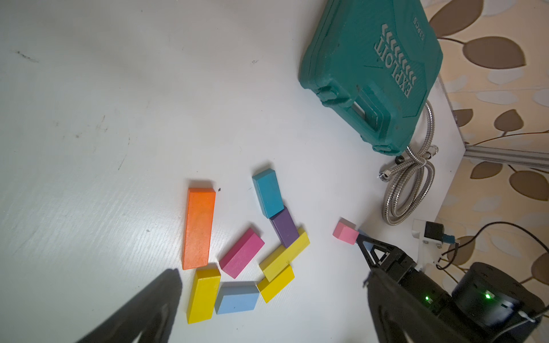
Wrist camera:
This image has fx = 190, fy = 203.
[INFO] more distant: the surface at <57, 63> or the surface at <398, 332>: The surface at <57, 63>
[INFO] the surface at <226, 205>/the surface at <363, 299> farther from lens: The surface at <363, 299>
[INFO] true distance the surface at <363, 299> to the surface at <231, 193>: 491 mm
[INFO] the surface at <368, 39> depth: 235 mm
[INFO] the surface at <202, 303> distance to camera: 246 mm
